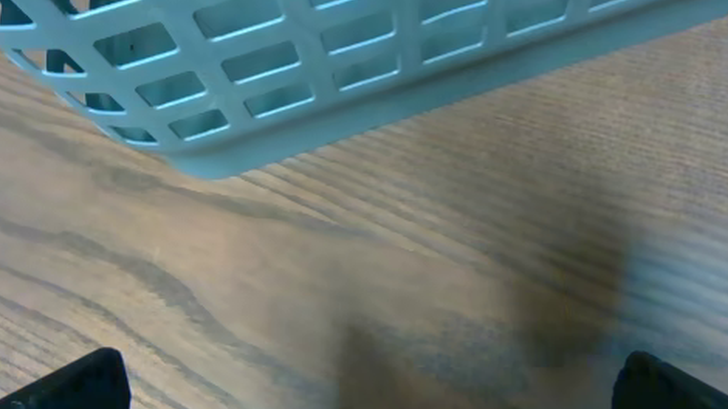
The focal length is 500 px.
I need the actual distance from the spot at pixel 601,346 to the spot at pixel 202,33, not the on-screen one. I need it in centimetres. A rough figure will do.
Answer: 17 cm.
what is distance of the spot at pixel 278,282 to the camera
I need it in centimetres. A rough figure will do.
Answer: 22 cm.
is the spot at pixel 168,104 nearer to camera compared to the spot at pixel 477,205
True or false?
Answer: True.
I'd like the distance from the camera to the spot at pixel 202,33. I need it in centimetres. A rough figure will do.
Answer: 16 cm.
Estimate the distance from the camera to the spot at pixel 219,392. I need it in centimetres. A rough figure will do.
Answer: 20 cm.
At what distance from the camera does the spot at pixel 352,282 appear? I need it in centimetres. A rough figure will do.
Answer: 21 cm.
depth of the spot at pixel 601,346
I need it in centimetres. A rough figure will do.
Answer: 18 cm.
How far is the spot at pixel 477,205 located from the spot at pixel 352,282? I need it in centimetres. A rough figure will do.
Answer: 6 cm.
